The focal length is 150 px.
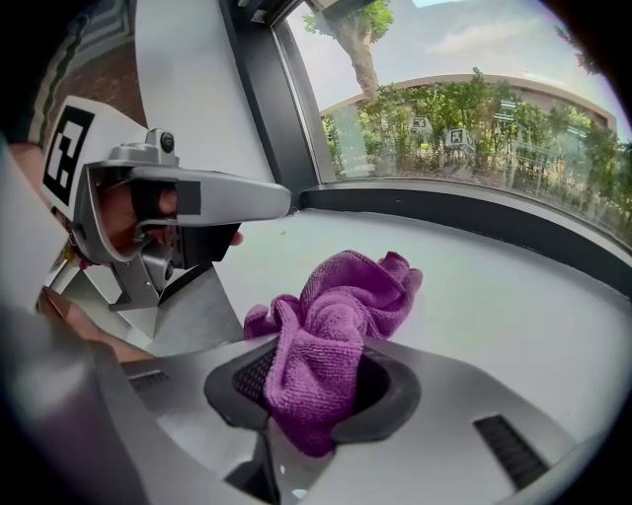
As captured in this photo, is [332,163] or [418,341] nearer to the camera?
[418,341]

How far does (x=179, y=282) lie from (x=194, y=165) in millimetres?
1262

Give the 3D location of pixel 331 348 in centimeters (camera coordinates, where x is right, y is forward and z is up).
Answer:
(0.8, 7.2, -4.9)

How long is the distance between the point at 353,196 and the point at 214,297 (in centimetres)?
101.0

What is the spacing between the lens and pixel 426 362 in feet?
0.174

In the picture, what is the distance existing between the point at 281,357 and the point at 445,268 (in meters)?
0.180

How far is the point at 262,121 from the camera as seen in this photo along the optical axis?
27.1cm

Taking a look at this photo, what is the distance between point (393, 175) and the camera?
28.0cm

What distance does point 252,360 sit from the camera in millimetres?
64

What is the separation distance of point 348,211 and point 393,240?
0.150m

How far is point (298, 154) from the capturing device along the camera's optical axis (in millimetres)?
355

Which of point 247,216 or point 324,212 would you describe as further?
point 324,212

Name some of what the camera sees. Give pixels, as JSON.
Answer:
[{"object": "purple cloth", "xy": [332, 321]}]

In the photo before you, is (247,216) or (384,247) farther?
(384,247)

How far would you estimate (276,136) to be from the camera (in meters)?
0.301

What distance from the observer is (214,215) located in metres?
0.078

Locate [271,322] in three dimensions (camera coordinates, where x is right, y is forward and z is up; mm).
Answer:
(-33, 104, -48)

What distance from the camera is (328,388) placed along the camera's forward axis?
6.5 cm
